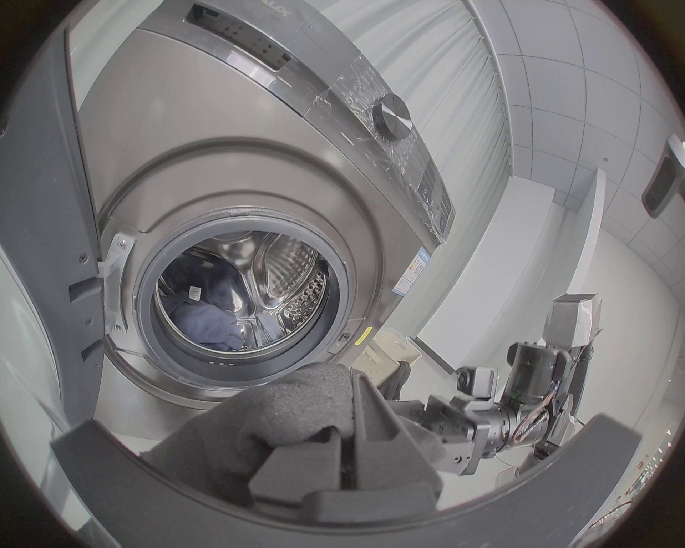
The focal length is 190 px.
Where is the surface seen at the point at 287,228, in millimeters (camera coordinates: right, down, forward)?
(-64, -52, 206)

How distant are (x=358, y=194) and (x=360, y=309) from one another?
224 millimetres

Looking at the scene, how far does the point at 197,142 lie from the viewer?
11.6 centimetres

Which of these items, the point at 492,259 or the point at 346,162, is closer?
the point at 346,162

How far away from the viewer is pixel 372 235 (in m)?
0.287

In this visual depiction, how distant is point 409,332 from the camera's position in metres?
2.158

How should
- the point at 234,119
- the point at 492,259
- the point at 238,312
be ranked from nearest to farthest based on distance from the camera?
the point at 234,119
the point at 238,312
the point at 492,259

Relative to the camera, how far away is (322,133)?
167mm

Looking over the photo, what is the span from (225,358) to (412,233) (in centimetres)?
44.4

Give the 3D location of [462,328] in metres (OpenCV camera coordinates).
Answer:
(1.479, 0.677, 1.984)

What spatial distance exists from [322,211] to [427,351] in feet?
8.250

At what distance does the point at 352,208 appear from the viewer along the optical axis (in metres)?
0.246

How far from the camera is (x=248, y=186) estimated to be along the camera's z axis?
6.65 inches

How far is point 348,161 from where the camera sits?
0.198 metres

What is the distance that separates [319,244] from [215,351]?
309 mm

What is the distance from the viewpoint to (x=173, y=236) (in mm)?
142

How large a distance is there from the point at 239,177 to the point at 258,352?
35.4 cm

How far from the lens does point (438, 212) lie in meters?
0.337

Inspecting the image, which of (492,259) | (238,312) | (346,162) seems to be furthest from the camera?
(492,259)

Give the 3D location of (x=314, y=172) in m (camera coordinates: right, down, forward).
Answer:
(-0.032, -0.116, 0.195)

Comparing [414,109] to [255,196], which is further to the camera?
[414,109]

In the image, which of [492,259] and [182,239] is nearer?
[182,239]

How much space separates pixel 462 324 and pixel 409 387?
1232 mm
